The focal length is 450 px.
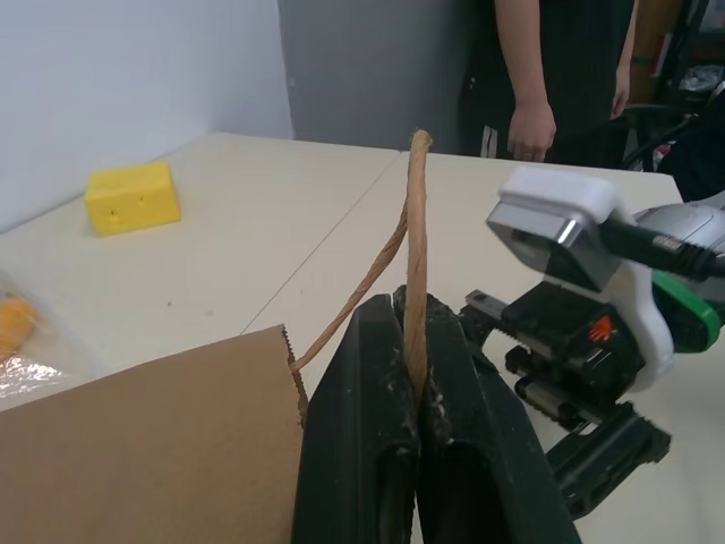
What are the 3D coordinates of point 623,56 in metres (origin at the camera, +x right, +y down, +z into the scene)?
(0.541, -0.449, 0.915)

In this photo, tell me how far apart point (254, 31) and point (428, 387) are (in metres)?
0.957

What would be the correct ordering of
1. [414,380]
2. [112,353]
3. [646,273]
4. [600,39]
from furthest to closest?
[600,39], [112,353], [646,273], [414,380]

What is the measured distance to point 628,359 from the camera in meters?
0.180

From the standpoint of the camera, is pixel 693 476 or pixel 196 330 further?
pixel 196 330

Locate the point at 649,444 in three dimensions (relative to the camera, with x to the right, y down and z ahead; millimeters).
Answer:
(103, 62, 158)

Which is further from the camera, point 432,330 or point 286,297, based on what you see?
point 286,297

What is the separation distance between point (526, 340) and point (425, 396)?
0.472ft

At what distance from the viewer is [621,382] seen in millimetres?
181

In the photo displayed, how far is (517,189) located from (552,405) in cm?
9.7

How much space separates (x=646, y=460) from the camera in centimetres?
15.9

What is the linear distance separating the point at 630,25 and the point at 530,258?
98.7 cm

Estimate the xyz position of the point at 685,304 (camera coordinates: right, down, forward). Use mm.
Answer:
(132, 13, 179)

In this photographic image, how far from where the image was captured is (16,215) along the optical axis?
0.557m

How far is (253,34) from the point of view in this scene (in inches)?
33.75

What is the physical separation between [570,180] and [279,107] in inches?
35.83

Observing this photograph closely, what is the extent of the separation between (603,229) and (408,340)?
0.376ft

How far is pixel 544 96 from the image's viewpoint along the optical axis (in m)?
0.825

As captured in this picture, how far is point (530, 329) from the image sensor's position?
0.616 ft

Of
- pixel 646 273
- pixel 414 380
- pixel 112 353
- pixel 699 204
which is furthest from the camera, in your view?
pixel 112 353

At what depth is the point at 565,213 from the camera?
150mm

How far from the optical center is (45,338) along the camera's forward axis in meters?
0.362

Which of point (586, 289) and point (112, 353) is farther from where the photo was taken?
point (112, 353)
